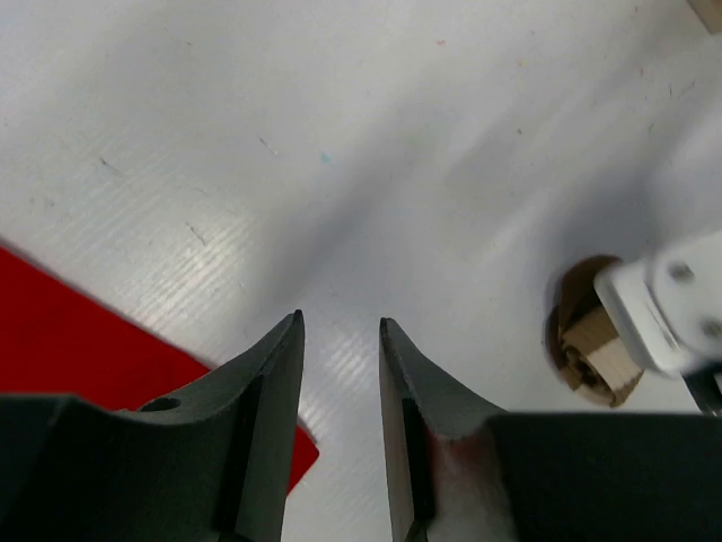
On which side, left or right, of the fingers is the red sock at (79, 328)?
Answer:
left
how much further does the gripper need to advance to be level with the red sock at (79, 328)
No need to be exact. Say it as you would aloud.
Answer:
forty-five millimetres
